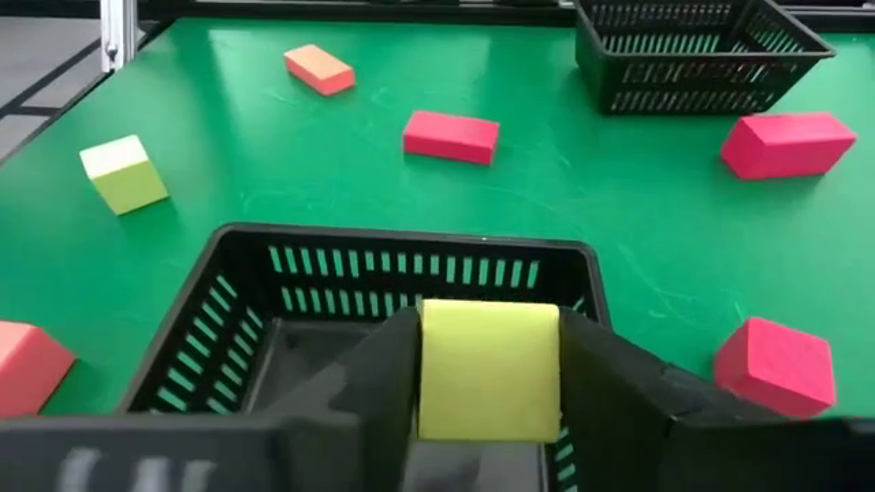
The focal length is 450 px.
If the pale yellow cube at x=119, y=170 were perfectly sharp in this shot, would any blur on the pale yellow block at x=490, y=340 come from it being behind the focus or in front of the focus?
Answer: in front of the focus
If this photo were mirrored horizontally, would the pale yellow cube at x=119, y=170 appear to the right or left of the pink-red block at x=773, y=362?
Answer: right
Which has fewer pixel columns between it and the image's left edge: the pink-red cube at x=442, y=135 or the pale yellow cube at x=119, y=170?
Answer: the pale yellow cube
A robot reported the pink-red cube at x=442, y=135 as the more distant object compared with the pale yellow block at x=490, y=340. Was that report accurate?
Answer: yes
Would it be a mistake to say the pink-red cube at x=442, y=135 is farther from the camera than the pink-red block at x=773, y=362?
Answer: no
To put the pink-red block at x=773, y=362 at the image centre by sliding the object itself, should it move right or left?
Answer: left
